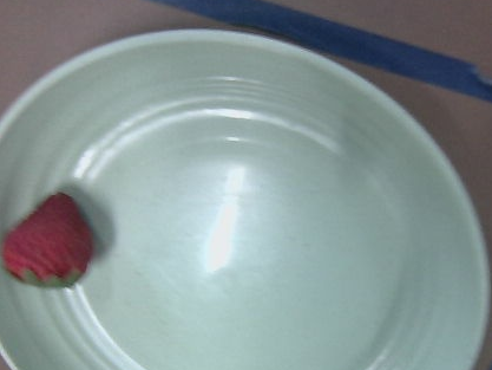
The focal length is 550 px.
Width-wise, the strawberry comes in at 3.2 cm.
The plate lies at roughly 21.6 cm from the camera.
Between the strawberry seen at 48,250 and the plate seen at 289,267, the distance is 8.7 cm.
